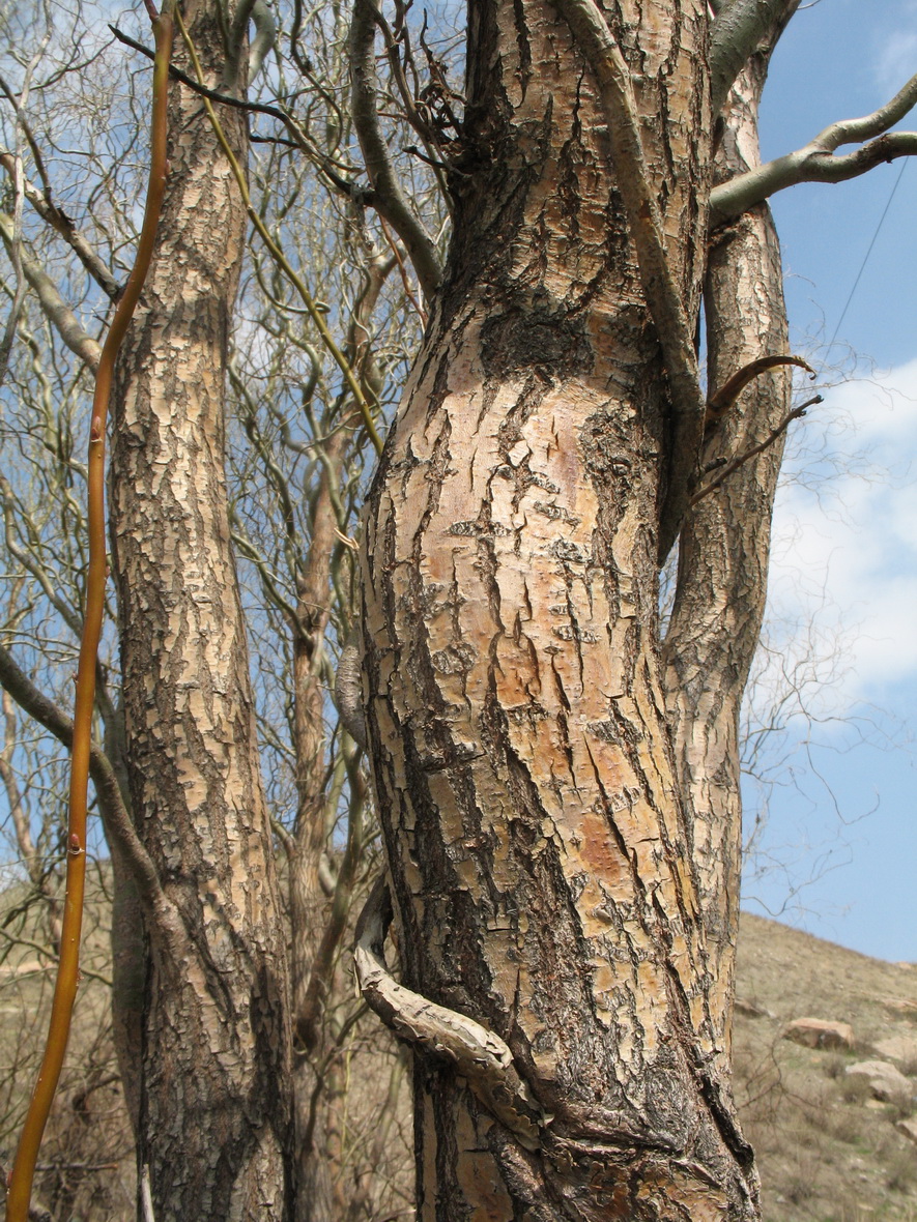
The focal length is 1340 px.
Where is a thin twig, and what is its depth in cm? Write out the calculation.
Position in the image: (753, 449)
Endpoints: (691, 503), (820, 395)
Size in the image = √((820 − 691)² + (503 − 395)²) = 168 px
Physical size ≈ 13.8 cm
Depth = focal length × physical size ÷ size in the image = 1340 × 13.8 ÷ 168 = 110.1 cm
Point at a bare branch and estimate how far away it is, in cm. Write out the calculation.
Position in the image: (441, 1027)
Endpoints: (359, 923), (539, 1147)
Size in the image = √((539 − 359)² + (1147 − 923)²) = 287 px
Physical size ≈ 18.5 cm
Depth = focal length × physical size ÷ size in the image = 1340 × 18.5 ÷ 287 = 86.4 cm
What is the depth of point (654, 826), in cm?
91.2
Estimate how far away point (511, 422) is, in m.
0.981
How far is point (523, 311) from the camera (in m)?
1.015
